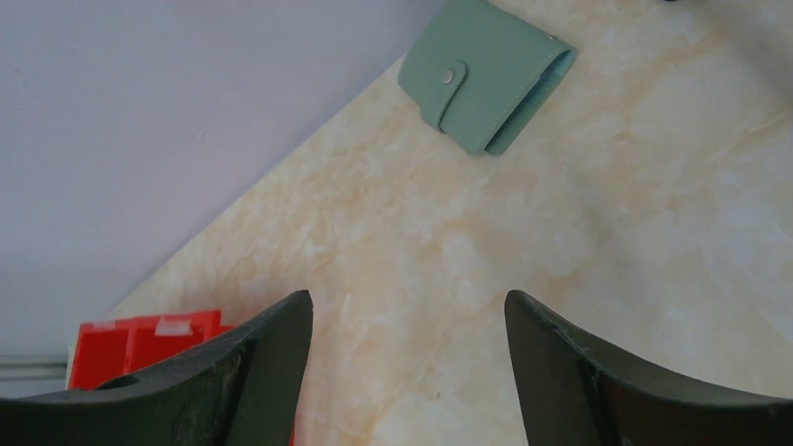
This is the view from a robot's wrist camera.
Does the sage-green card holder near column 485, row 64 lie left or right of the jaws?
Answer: The answer is right.
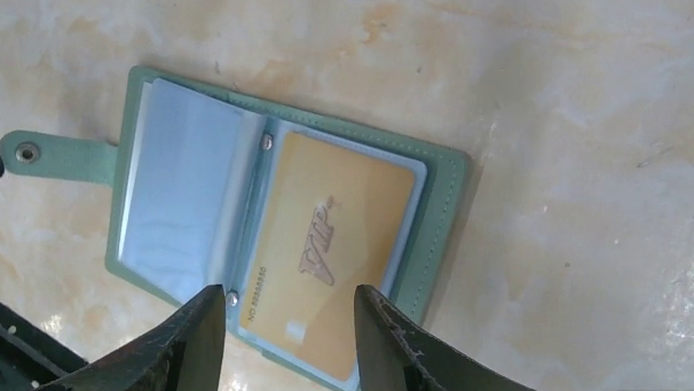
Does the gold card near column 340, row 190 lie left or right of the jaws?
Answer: The answer is right.
